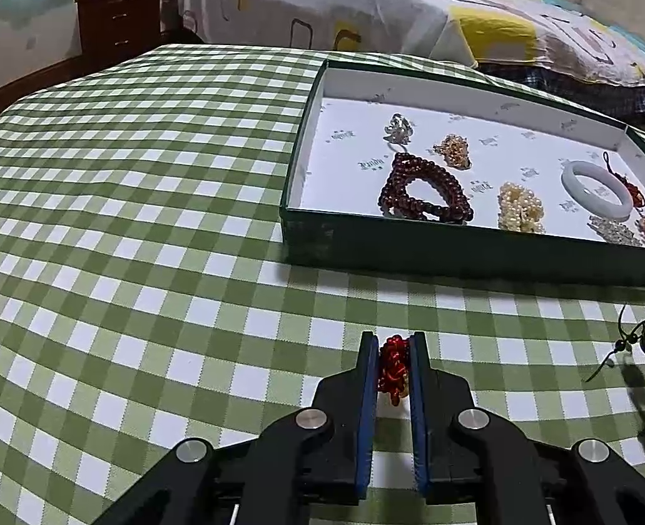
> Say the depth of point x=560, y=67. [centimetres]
Somewhere near 61.4cm.
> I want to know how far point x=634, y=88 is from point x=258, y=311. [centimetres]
It comes to 138.0cm.
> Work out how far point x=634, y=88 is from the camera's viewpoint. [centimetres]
Close to 86.2cm.
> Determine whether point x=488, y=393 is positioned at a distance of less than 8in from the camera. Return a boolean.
true
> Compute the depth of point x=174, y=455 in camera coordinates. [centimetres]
Point x=174, y=455 sits about 6.9cm away.
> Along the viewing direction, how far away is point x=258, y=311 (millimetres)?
That's 173mm.
